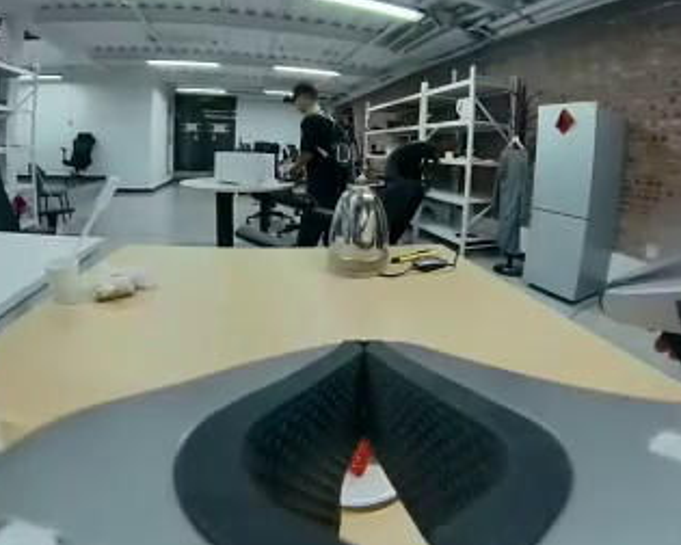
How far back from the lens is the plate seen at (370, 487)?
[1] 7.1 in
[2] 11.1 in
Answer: 2
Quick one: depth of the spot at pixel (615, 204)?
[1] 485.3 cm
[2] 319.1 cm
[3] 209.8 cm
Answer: 3
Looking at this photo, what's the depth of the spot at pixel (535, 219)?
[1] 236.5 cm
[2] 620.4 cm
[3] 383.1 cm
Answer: 1
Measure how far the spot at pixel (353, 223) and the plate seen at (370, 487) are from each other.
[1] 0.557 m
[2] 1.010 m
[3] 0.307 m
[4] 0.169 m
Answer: 1
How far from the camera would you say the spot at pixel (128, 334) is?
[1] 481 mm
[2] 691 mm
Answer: 1
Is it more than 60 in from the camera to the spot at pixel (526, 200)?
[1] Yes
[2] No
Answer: 1
